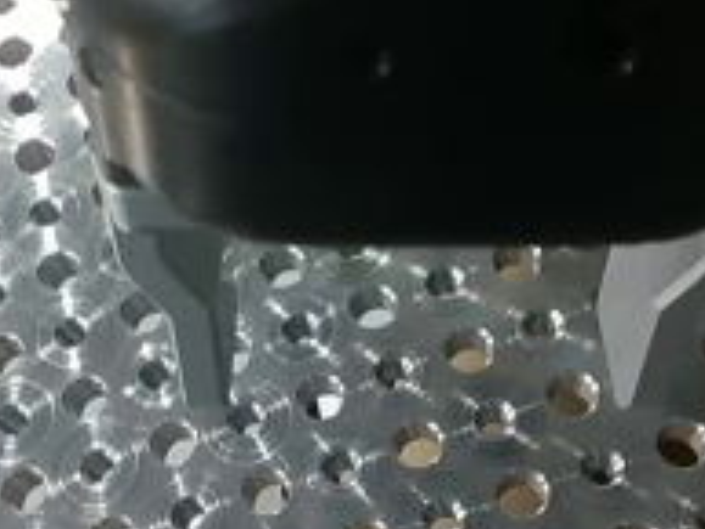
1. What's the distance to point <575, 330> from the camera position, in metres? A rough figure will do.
Approx. 0.20 metres
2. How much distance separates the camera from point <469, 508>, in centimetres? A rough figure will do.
Approx. 18 centimetres
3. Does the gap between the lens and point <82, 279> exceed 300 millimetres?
No
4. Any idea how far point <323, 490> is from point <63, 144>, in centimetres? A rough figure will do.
Approx. 9 centimetres
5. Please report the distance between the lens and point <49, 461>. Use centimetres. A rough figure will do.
Approx. 20 centimetres
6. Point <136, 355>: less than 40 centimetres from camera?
Yes
